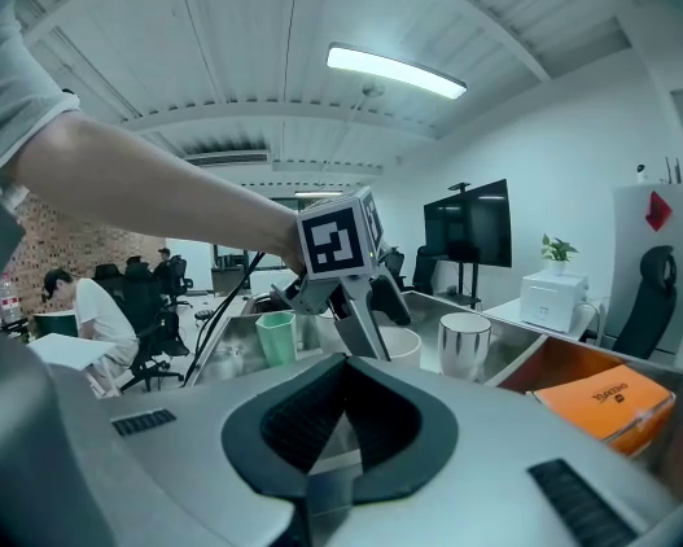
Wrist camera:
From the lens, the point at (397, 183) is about 3.53 meters away.
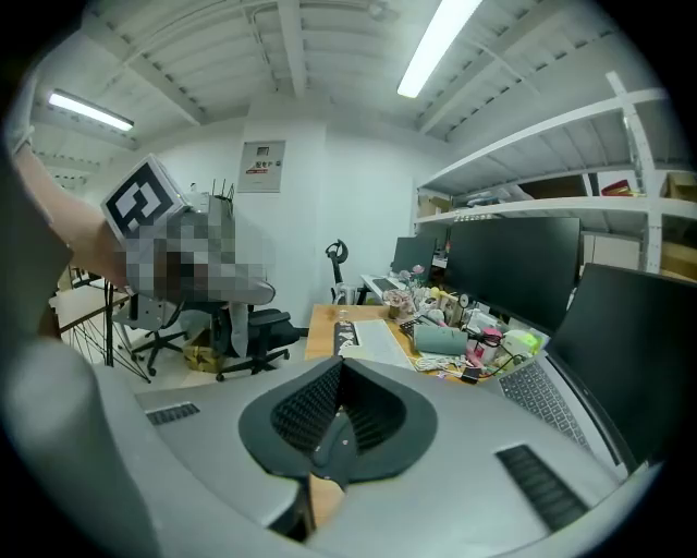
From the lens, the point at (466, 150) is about 1.48 meters away.
